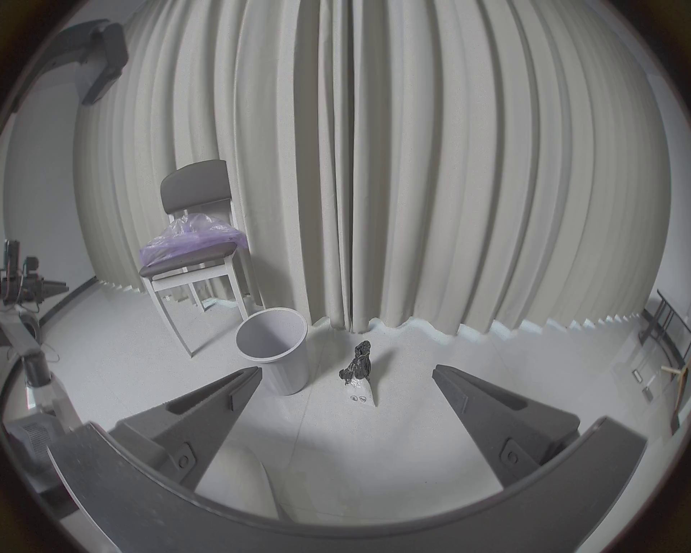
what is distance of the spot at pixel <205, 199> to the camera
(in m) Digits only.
0.718
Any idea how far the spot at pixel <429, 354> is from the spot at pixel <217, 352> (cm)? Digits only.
94.5
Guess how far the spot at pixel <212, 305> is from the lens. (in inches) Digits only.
40.0
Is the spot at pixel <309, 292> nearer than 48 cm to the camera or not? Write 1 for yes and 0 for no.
0
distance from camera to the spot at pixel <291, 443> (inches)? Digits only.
16.4
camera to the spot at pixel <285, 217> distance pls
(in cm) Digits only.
69.1
